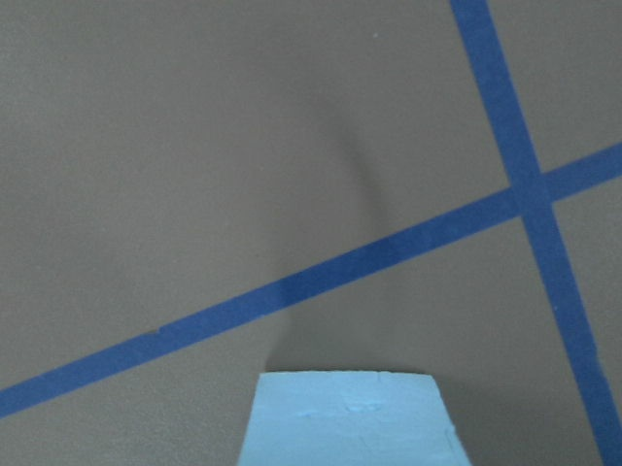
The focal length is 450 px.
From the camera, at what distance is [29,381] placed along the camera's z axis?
0.532 feet

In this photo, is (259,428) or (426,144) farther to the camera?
(426,144)

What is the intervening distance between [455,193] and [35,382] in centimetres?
16.1

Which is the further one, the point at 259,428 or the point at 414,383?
the point at 414,383

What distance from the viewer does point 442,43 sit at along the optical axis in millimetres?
135

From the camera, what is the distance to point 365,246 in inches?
5.84

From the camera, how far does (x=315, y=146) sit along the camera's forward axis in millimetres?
142

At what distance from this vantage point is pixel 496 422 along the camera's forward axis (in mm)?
159

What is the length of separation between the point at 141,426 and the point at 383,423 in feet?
0.305

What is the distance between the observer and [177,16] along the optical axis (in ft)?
0.446

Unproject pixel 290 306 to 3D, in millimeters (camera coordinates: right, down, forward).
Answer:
(-7, 24, 153)

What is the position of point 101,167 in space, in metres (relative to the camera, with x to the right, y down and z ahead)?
(-0.068, -0.022, 0.146)

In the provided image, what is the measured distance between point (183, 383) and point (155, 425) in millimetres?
20

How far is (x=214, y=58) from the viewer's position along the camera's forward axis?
0.453 ft

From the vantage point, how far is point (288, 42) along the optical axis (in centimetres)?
13.6

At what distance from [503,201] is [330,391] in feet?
0.268

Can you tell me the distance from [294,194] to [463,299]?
0.066 meters

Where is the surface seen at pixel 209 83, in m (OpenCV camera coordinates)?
(-0.031, -0.047, 0.140)

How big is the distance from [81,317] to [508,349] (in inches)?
5.81

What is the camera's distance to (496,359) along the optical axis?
0.155 metres
